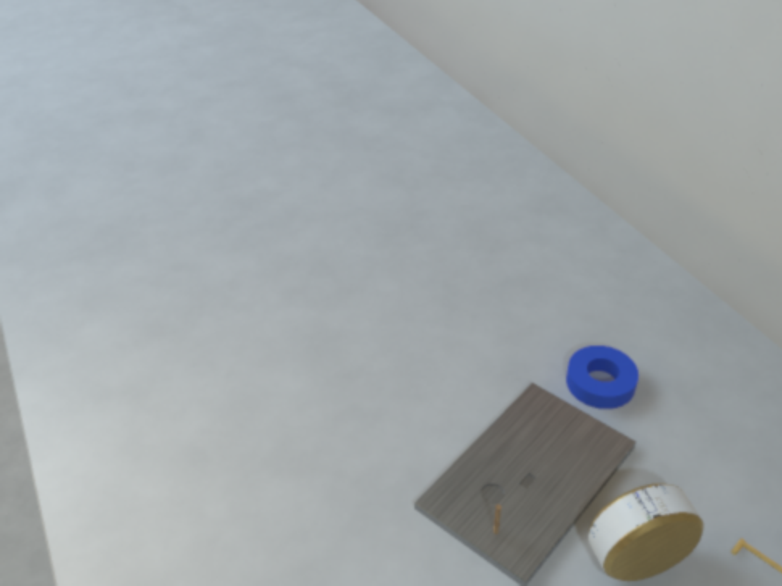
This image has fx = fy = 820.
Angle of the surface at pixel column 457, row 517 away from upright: 90 degrees
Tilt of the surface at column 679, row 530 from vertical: 0 degrees
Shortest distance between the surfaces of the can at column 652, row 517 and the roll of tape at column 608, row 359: 13.7 centimeters
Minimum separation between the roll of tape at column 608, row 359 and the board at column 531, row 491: 1.6 centimeters
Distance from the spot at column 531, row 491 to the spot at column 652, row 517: 13.0 centimeters
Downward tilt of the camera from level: 41 degrees
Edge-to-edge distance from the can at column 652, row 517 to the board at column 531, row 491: 2.8 centimeters
